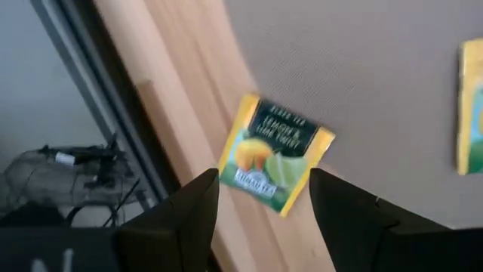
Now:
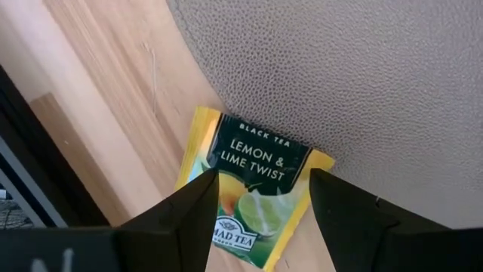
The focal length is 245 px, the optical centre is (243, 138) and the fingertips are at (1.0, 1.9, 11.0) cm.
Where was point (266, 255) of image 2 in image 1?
[282, 203]
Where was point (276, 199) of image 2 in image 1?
[292, 162]
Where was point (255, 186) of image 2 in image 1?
[279, 149]
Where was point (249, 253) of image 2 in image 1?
[270, 199]
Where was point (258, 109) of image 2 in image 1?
[284, 95]
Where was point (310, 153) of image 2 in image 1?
[318, 129]
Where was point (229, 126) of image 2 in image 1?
[265, 108]
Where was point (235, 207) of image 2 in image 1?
[263, 165]
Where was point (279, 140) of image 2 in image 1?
[297, 119]
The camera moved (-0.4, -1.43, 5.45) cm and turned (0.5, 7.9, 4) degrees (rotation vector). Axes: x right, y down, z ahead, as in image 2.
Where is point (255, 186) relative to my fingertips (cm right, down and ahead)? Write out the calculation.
Match in image 1: (279, 149)
Lens distortion: small
Corrected for the turn = (279, 149) rotated by (-0.5, -7.9, -4) degrees = (246, 150)
Disparity in y = 150 − 186 = -36 px
Pixels from centre = 150 − 138 = 12 px
Depth = (focal length × move down − pixels from centre × move ahead) / disparity = (245 × (-1.43) − 12 × 5.45) / (-36) = (-350.35 − 65.4) / (-36) = -415.75 / (-36) = 11.5 cm
Right of the camera = (x − centre x) × depth / focal length = (255 − 243) × 11.5 / 245 = 0.6 cm
Down from the camera = (y − centre y) × depth / focal length = (186 − 138) × 11.5 / 245 = 2.3 cm
Offset = (right, down, depth) − fingertips = (0.6, 2.3, 11.5) − (1.0, 1.9, 11.0) = (-0.4, 0.4, 0.5) cm
Is that point where the fingertips would close? yes
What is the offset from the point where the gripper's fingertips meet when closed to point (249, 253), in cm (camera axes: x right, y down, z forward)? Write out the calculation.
Match in image 1: (270, 199)
Lens distortion: small
Corrected for the turn = (270, 199) rotated by (-0.5, -7.9, -4) degrees = (240, 200)
Disparity in y = 200 − 253 = -53 px
Pixels from centre = 200 − 138 = 62 px
Depth = (focal length × move down − pixels from centre × move ahead) / disparity = (245 × (-1.43) − 62 × 5.45) / (-53) = (-350.35 − 337.9) / (-53) = -688.25 / (-53) = 13.0 cm
Right of the camera = (x − centre x) × depth / focal length = (249 − 243) × 13.0 / 245 = 0.3 cm
Down from the camera = (y − centre y) × depth / focal length = (253 − 138) × 13.0 / 245 = 6.1 cm
Offset = (right, down, depth) − fingertips = (0.3, 6.1, 13.0) − (1.0, 1.9, 11.0) = (-0.7, 4.2, 2.0) cm
Is that point where the fingertips would close? no
